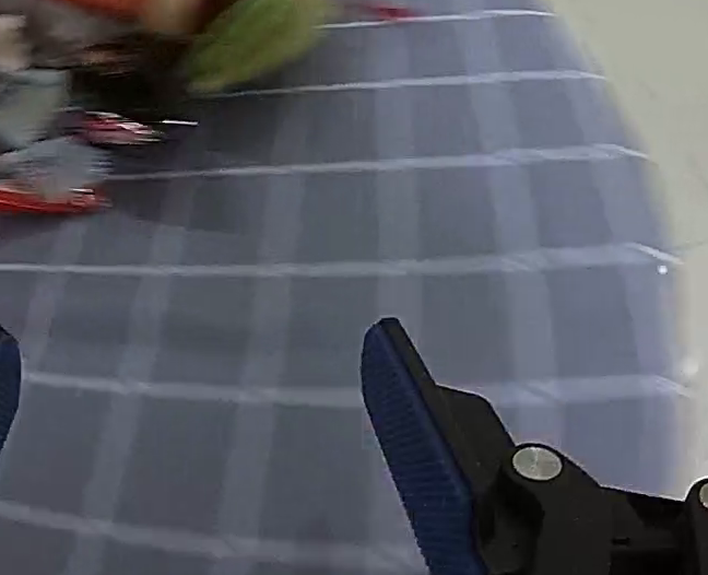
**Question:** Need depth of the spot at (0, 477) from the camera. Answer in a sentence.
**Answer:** The spot at (0, 477) lies at roughly 6.0 in from the camera.

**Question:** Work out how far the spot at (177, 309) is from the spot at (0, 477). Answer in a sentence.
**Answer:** A straight line from the spot at (177, 309) to the spot at (0, 477) would be 2.6 in long.

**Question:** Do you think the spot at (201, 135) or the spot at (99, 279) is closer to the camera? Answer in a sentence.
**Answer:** Of the spot at (201, 135) and the spot at (99, 279), the lower depth value goes to the spot at (99, 279).

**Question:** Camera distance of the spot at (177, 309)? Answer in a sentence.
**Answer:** The spot at (177, 309) appears at a camera distance of 7.0 in.

